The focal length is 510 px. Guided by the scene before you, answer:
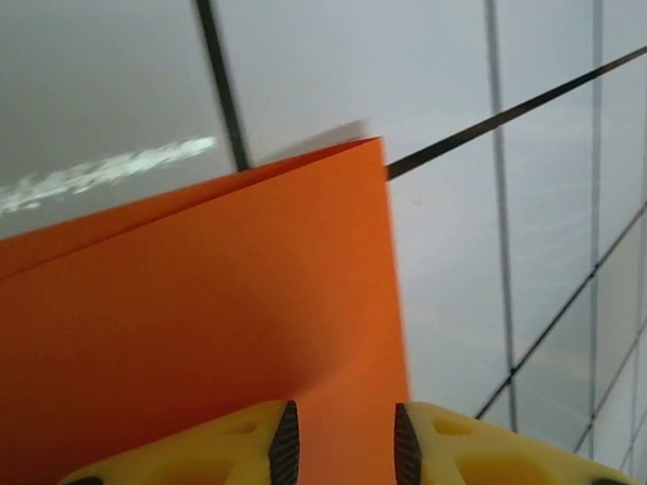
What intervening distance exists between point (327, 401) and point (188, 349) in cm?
3.9

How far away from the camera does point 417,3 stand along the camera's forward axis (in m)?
0.123

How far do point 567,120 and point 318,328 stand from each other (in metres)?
0.157

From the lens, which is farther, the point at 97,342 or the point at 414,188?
the point at 414,188

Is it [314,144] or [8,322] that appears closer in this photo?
[8,322]

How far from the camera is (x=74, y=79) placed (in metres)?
0.071

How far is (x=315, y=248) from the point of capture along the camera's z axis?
10.1 centimetres

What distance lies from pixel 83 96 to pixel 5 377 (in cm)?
3.9

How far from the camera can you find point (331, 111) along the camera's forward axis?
107 millimetres

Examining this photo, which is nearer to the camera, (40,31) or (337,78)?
(40,31)

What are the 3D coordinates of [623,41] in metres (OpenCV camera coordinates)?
(0.150, -0.100, 0.244)

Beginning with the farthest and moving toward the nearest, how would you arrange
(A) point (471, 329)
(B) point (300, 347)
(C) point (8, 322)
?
1. (A) point (471, 329)
2. (B) point (300, 347)
3. (C) point (8, 322)

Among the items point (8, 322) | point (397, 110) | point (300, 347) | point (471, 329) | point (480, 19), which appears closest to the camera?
point (8, 322)

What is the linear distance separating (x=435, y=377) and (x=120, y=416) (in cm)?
10.2

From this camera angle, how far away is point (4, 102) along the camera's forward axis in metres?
0.065

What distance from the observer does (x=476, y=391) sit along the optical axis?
17.5 cm

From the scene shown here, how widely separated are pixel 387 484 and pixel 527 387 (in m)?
0.107

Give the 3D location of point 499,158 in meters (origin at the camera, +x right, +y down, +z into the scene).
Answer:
(0.058, -0.028, 0.165)

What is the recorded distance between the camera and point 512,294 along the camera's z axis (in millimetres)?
186

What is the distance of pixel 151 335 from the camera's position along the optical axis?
0.258 feet

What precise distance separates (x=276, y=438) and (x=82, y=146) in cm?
5.1

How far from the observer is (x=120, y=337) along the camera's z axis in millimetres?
75

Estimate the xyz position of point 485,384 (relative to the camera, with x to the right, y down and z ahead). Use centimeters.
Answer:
(5.8, 5.1, 17.9)
